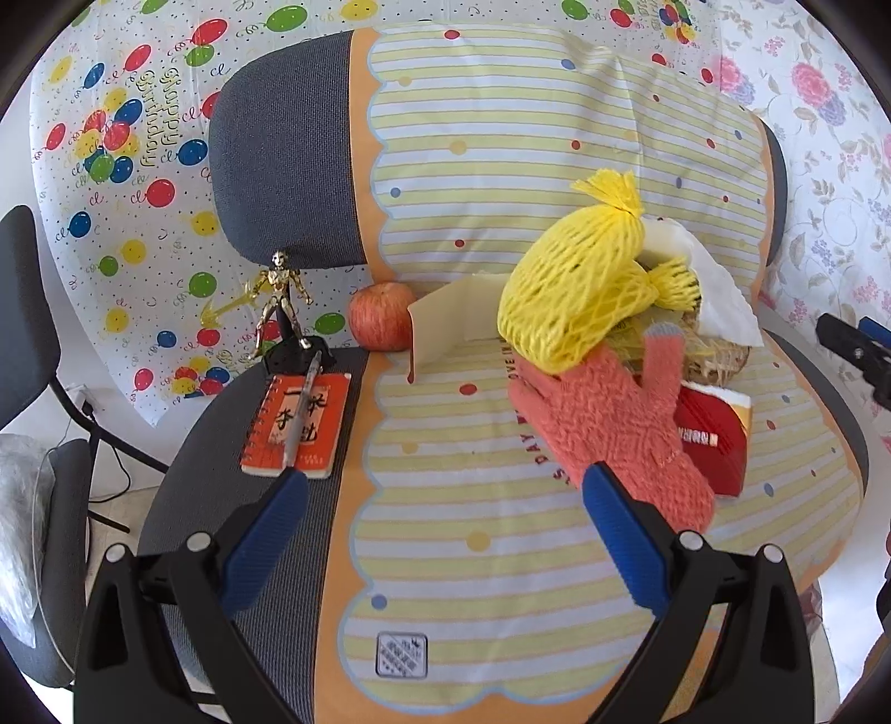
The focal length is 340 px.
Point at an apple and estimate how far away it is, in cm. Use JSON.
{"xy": [382, 315], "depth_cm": 31.5}
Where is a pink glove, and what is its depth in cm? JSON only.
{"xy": [607, 424], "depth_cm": 19.0}
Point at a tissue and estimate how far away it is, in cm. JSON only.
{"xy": [719, 296], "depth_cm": 22.3}
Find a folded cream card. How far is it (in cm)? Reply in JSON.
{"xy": [446, 323], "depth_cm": 32.0}
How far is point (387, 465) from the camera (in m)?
0.245
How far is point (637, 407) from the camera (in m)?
0.187
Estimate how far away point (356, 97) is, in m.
0.239
